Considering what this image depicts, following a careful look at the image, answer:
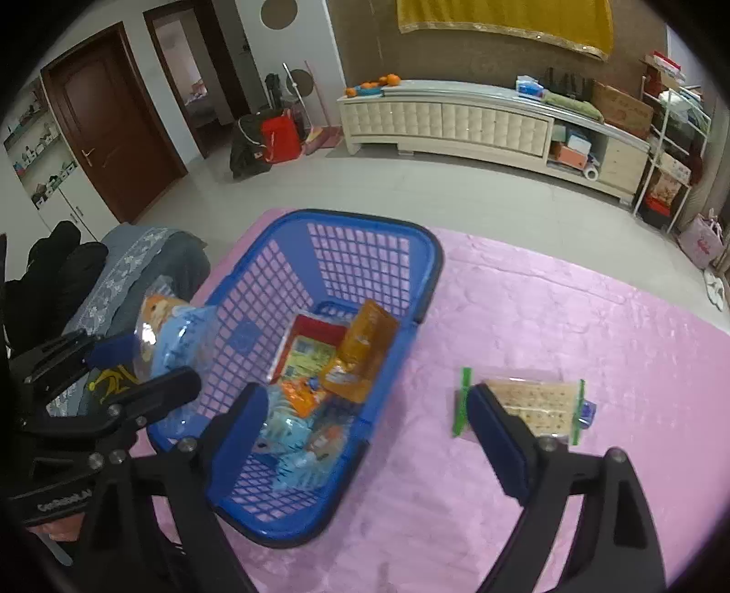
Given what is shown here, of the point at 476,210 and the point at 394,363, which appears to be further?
the point at 476,210

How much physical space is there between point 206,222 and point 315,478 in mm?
1665

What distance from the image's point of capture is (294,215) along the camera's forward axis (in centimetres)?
26.3

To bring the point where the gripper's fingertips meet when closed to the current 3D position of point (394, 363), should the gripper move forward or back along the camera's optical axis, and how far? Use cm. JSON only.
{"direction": "forward", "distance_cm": 3.4}

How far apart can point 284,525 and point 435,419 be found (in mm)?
176

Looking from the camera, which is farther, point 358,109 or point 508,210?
point 358,109

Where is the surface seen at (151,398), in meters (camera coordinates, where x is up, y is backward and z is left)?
(-0.036, -0.086, 0.088)

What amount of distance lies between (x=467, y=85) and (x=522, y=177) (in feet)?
1.873

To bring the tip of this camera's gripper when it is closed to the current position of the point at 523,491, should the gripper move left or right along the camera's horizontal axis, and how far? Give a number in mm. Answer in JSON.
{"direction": "right", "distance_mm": 43}

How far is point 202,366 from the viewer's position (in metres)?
0.110

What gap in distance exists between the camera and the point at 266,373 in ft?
0.967

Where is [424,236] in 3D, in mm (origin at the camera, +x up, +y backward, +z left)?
(60, -215, -48)

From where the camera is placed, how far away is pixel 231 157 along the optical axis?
1.476 meters

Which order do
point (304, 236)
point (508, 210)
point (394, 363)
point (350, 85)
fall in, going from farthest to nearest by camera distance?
point (350, 85)
point (508, 210)
point (304, 236)
point (394, 363)

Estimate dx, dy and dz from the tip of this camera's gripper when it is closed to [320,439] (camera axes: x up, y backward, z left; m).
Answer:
(-0.059, -0.063, 0.035)

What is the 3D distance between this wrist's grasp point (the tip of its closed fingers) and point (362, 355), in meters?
0.111

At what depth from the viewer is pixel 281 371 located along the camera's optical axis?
0.962 feet

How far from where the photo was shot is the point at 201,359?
0.355 feet

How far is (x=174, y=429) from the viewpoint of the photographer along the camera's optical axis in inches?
4.37

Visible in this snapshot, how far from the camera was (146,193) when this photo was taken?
184.3 centimetres

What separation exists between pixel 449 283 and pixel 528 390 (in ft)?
0.549

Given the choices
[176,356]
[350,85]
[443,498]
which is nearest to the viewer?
[176,356]

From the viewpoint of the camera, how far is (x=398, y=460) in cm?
23.6

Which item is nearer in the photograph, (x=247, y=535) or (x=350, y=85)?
(x=247, y=535)

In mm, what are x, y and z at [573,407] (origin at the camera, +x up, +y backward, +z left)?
(-91, -198, -196)

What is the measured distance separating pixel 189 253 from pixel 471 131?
132.0 centimetres

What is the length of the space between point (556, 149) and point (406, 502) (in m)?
1.551
